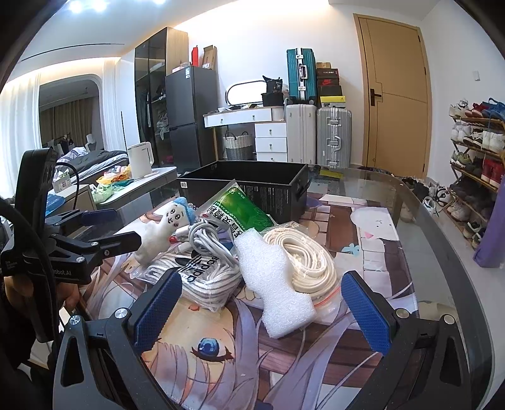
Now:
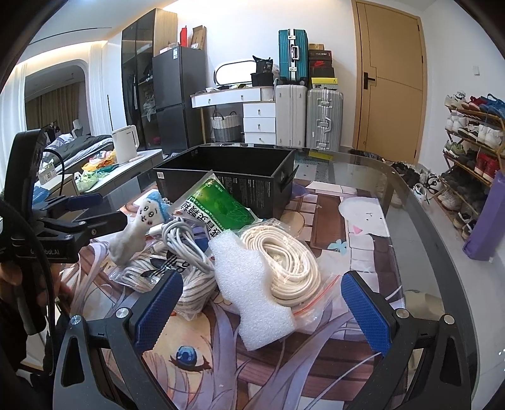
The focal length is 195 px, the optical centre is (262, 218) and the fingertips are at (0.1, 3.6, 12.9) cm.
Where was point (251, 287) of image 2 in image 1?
[274, 277]
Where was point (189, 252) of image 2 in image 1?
[218, 246]
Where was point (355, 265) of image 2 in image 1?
[368, 265]
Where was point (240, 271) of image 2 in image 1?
[263, 263]
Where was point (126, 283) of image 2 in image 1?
[150, 279]
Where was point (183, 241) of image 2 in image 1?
[211, 239]
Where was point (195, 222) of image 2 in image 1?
[219, 225]
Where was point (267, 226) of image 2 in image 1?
[286, 228]
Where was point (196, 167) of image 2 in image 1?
[219, 177]
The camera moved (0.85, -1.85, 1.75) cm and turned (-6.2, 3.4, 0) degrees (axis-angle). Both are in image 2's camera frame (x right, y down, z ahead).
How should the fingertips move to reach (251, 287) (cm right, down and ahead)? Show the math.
Same point in image 1: (274, 277)
Lens distortion: small
With the camera's turn undone = (274, 277) rotated by (6.2, -3.4, 0) degrees = (262, 255)
Disparity in y = 255 − 287 = -32 px
Pixels from centre = 255 − 218 = 37 px
Depth = (focal length × move down − pixels from centre × move ahead) / disparity = (195 × (-1.85) − 37 × 1.75) / (-32) = (-360.75 − 64.75) / (-32) = -425.5 / (-32) = 13.3 cm
Right of the camera ≈ -0.8 cm
Down from the camera ≈ 5.0 cm
From the fingertips = (right, down, depth) − fingertips = (-0.8, 5.0, 13.3) − (0.1, 3.6, 12.9) = (-0.9, 1.4, 0.4) cm
Would closing now pinch that exact spot? maybe
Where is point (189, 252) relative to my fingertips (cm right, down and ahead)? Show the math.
Same point in image 1: (218, 246)
Lens distortion: small
With the camera's turn undone = (218, 246) rotated by (6.2, -3.4, 0) degrees = (206, 225)
Disparity in y = 225 − 252 = -27 px
Pixels from centre = 225 − 218 = 7 px
Depth = (focal length × move down − pixels from centre × move ahead) / disparity = (195 × (-1.85) − 7 × 1.75) / (-27) = (-360.75 − 12.25) / (-27) = -373 / (-27) = 13.8 cm
Right of the camera ≈ -5.5 cm
Down from the camera ≈ 2.6 cm
From the fingertips = (right, down, depth) − fingertips = (-5.5, 2.6, 13.8) − (0.1, 3.6, 12.9) = (-5.6, -1.0, 0.9) cm
Would closing now pinch that exact spot? no
